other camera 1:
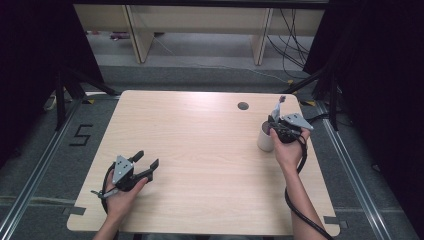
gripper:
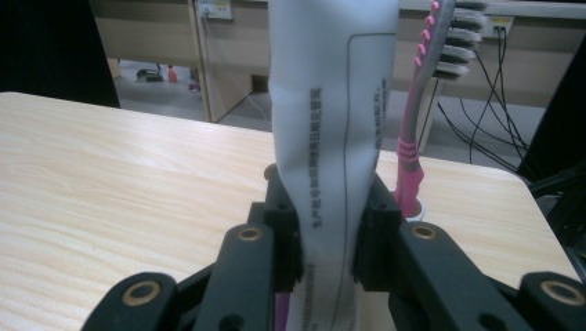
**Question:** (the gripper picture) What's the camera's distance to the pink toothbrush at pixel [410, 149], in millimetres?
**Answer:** 127 mm

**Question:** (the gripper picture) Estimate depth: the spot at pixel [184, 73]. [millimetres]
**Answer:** 2414 mm

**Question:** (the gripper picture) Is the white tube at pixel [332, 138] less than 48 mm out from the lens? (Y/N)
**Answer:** N

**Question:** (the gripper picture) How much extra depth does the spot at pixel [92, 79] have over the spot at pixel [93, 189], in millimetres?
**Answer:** 971 mm

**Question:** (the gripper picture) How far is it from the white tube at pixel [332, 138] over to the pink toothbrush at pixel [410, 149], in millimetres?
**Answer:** 69 mm

